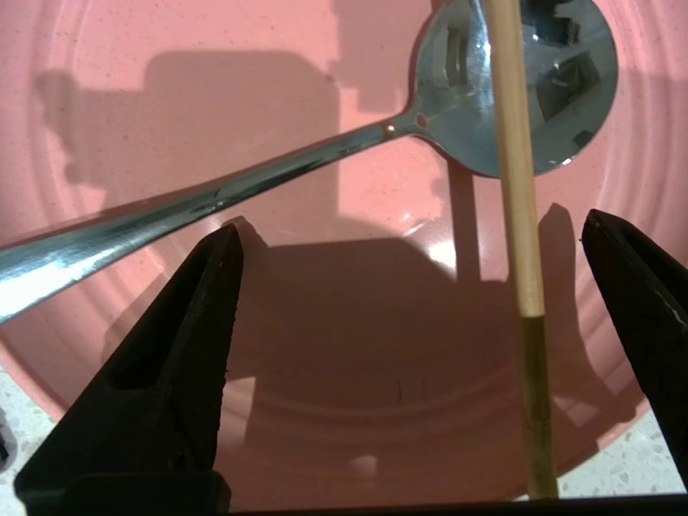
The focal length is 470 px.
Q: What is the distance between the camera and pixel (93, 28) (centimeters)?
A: Somewhere near 11.6 centimeters.
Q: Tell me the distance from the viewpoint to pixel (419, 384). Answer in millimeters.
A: Pixel (419, 384) sits about 131 millimeters away.
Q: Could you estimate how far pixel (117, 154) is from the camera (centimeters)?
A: About 12.1 centimeters from the camera.
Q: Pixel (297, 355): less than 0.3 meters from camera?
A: Yes
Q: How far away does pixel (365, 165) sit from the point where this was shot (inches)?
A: About 4.9 inches from the camera.
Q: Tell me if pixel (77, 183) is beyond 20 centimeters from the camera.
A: No
